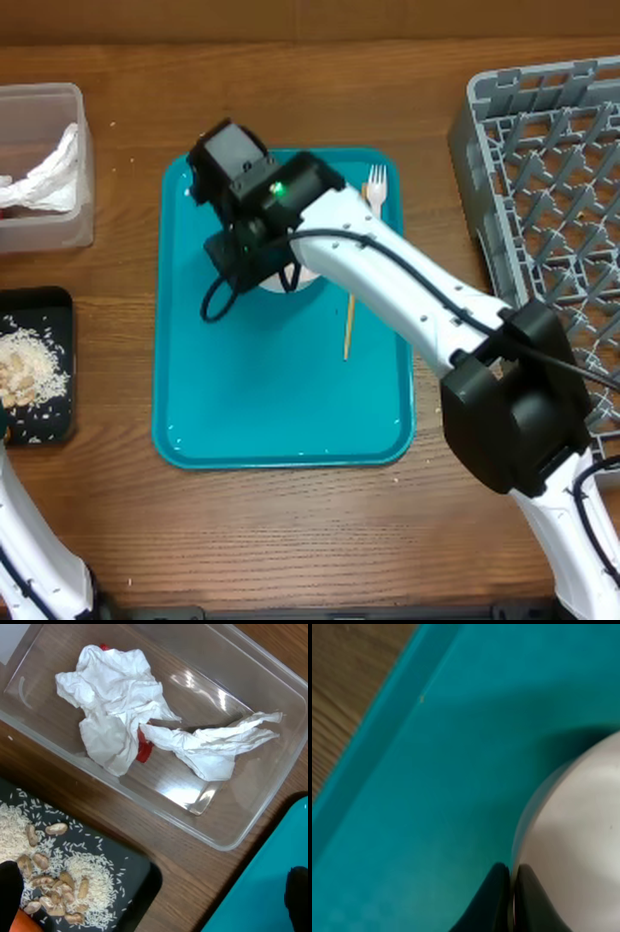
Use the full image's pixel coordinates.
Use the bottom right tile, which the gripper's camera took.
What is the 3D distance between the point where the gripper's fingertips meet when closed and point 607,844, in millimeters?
66

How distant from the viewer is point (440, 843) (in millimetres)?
184

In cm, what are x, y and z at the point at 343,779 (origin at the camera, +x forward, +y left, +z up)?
(18.4, 7.4, -0.1)

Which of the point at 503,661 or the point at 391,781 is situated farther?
the point at 391,781

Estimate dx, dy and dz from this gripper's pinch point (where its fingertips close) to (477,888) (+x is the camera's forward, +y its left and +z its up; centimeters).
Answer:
(8.7, 0.7, -3.7)

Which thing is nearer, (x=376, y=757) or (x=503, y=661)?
(x=503, y=661)

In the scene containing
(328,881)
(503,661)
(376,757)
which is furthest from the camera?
(328,881)

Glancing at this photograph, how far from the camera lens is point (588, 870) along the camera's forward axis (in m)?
0.132

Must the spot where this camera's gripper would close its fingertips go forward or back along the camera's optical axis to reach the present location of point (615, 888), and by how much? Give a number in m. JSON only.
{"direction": "forward", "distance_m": 0.037}

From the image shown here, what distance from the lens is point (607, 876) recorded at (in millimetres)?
131

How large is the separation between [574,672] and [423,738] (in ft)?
0.326

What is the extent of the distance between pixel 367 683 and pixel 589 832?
0.529 feet

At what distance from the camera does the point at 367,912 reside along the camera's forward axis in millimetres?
202

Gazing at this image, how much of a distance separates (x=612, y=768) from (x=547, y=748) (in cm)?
4.5

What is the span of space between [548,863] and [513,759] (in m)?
0.065

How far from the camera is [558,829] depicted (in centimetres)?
13.2

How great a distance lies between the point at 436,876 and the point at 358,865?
0.178ft

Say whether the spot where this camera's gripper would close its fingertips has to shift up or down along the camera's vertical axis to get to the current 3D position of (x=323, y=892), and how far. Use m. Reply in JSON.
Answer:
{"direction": "down", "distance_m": 0.044}

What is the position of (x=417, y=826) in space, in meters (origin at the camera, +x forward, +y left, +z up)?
(0.187, 0.030, -0.031)

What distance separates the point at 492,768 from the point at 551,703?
0.172 ft

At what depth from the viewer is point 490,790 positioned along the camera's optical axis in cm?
17.3

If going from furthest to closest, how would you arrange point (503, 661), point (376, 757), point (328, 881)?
point (328, 881), point (376, 757), point (503, 661)

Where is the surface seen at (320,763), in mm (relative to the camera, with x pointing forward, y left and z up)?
(202, 95, 9)

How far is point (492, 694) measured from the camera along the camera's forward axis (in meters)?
0.166

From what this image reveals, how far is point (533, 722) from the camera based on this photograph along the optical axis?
6.36 inches

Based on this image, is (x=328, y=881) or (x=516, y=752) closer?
(x=516, y=752)

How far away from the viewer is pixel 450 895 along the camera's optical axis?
18.6 cm
